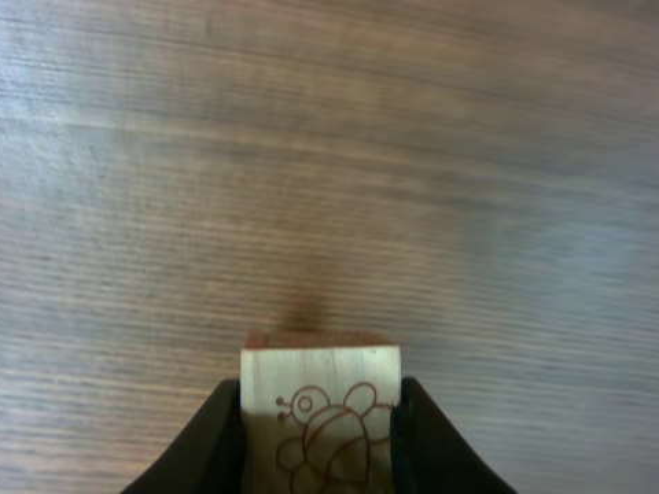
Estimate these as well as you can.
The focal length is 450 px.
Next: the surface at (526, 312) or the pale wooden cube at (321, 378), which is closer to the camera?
pale wooden cube at (321, 378)
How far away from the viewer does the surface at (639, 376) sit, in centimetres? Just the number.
13.9
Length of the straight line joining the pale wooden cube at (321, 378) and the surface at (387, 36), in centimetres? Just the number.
8.1
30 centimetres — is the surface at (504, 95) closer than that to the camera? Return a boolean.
True
